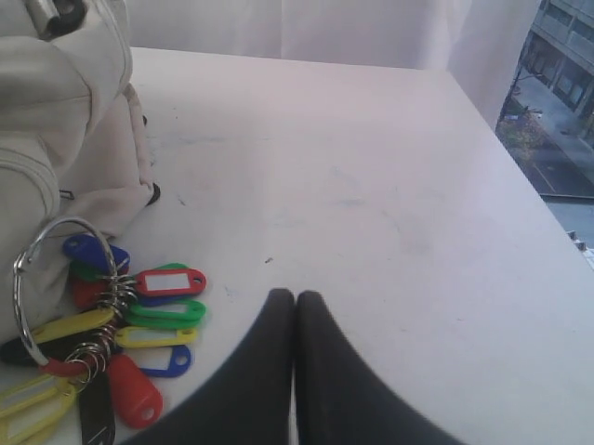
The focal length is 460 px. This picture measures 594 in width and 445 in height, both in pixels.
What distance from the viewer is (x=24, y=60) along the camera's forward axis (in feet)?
0.777

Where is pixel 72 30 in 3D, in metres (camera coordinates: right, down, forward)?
(-0.143, -0.123, 0.289)

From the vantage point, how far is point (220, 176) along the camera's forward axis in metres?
0.431

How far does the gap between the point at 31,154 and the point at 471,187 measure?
37.2cm

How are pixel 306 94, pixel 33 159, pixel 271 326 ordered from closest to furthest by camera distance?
pixel 271 326 → pixel 33 159 → pixel 306 94

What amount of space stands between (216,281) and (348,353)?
9.96 inches

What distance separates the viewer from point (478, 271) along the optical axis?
0.357 metres

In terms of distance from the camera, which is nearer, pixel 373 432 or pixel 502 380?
pixel 373 432

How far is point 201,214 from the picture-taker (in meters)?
0.388

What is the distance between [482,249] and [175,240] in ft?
0.813

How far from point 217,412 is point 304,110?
1.695ft

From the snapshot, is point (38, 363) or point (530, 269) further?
point (530, 269)

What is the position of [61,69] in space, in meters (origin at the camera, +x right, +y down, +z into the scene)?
(-0.128, -0.083, 0.247)

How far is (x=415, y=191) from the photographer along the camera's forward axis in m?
0.435

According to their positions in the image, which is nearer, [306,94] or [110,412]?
[110,412]

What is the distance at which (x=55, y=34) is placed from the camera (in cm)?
28.8

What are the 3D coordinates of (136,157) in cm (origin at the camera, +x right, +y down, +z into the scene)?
(-12.8, -5.2, 36.3)

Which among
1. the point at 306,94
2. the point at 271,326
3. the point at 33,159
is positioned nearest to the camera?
the point at 271,326

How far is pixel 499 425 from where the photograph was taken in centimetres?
26.2

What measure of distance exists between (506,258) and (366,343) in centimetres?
15.0

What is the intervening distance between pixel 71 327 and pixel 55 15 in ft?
0.635

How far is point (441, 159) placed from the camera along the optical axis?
1.587 feet

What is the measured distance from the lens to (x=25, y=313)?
25.3 centimetres
